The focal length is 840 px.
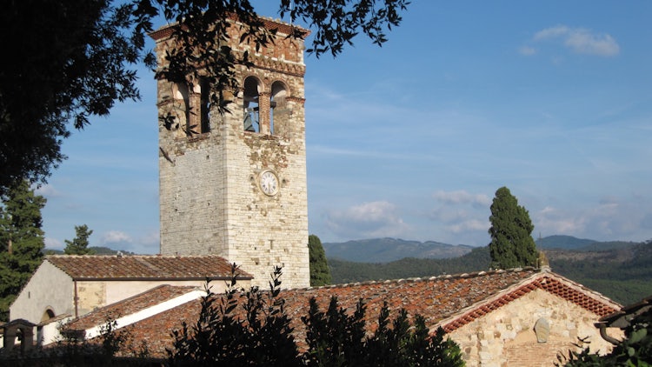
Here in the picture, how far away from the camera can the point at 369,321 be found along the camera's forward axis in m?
14.6

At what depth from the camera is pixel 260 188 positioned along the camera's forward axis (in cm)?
2528

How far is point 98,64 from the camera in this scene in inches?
343

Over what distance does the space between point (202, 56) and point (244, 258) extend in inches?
639

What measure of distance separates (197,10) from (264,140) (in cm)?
1736

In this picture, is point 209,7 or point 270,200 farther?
point 270,200

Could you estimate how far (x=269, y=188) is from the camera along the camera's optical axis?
25.5 metres

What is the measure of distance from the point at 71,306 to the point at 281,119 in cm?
889

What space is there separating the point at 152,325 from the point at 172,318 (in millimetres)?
469

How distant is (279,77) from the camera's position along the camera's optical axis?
85.6 ft

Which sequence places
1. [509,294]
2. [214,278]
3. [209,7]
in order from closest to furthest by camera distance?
[209,7], [509,294], [214,278]

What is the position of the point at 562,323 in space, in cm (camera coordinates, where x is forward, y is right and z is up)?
(1530, 434, -257)

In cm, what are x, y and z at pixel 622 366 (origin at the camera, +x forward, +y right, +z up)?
(665, 236, -146)

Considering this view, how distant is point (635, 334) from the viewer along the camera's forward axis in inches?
265

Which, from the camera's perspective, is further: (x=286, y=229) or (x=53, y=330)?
(x=286, y=229)

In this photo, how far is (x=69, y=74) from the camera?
27.1ft

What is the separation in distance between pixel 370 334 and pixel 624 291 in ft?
160

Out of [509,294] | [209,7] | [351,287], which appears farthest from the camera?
[351,287]

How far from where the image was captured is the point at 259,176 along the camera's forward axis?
2531 centimetres

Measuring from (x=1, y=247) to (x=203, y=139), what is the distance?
38.8ft

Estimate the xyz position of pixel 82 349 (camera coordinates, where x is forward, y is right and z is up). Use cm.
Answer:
(1238, -361, -245)

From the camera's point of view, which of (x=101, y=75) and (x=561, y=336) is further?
(x=561, y=336)

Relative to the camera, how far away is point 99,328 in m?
19.1
